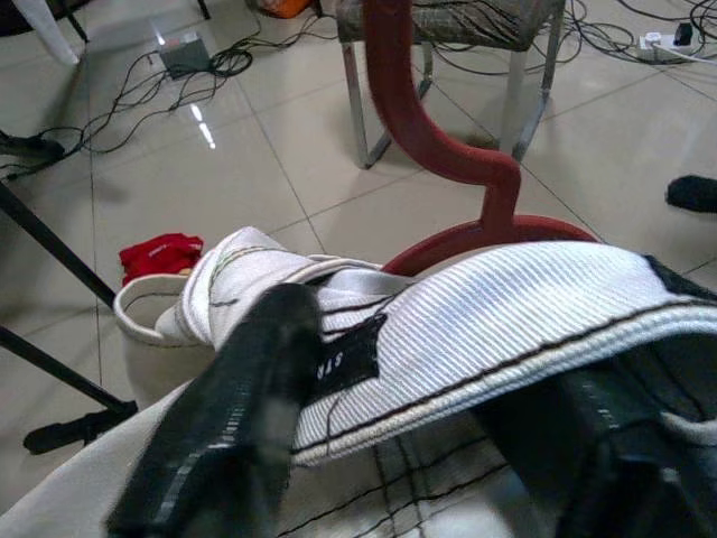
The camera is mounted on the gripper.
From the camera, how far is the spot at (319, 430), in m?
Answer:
It's about 0.072 m away.
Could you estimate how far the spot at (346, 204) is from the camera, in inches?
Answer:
Roughly 43.2 in from the viewpoint.
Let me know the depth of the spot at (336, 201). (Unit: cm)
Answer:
The depth is 110.7 cm.
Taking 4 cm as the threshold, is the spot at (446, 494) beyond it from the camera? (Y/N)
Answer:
Y.
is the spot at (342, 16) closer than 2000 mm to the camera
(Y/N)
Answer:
Y.
